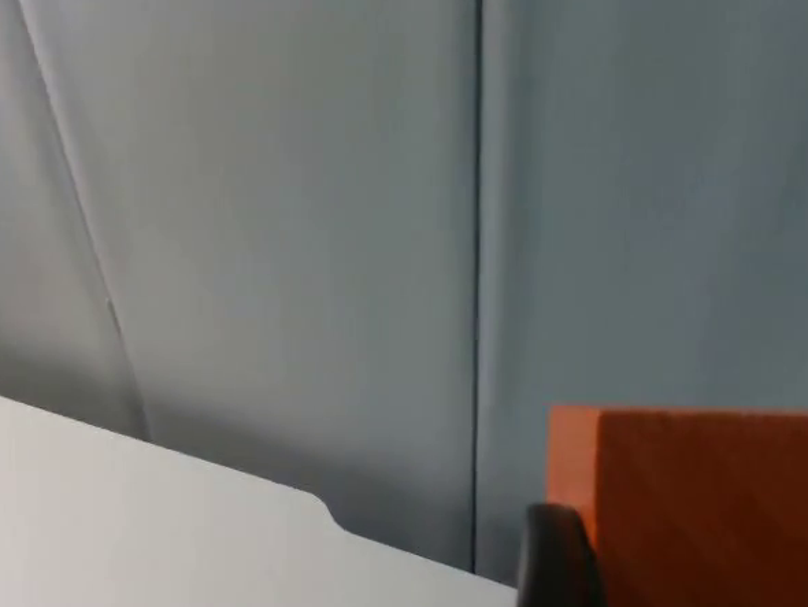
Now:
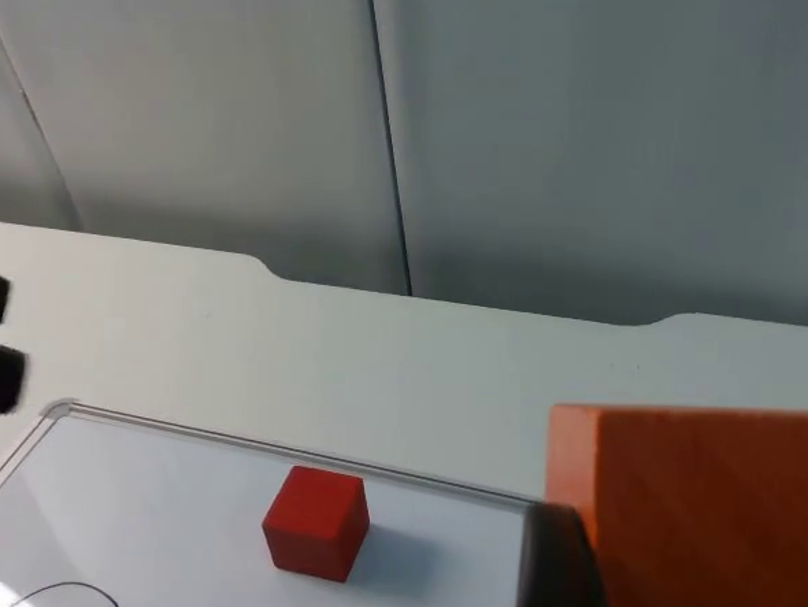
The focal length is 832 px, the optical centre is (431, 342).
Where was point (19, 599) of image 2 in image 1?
out of view
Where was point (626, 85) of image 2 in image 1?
hidden
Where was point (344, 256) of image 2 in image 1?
[405, 506]
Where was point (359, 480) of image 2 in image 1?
out of view
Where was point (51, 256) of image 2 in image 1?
[110, 469]
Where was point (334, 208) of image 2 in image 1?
[404, 463]
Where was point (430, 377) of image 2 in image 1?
out of view
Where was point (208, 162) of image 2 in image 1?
[284, 398]
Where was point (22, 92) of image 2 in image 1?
[111, 305]
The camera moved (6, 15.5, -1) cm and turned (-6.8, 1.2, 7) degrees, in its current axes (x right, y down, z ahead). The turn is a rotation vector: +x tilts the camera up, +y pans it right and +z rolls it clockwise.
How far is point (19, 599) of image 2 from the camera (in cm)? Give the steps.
Match in image 1: out of view, so can't triangulate
Estimated depth: about 55.4 cm
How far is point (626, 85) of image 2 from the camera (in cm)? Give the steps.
Match in image 1: hidden, so can't triangulate
Estimated depth: about 63.8 cm
